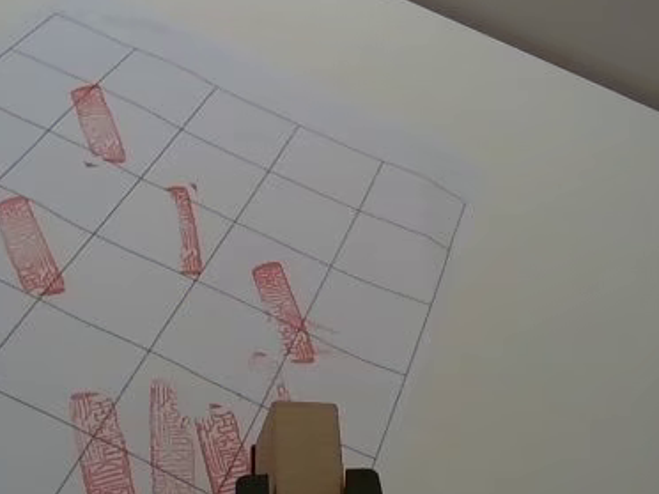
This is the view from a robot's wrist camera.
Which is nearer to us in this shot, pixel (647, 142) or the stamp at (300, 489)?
stamp at (300, 489)
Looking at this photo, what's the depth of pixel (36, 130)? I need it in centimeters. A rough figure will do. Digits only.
24
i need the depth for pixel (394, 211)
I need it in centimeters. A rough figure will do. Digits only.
25
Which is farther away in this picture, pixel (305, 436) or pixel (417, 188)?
pixel (417, 188)
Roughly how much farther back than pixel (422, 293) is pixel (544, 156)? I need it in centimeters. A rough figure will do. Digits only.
5
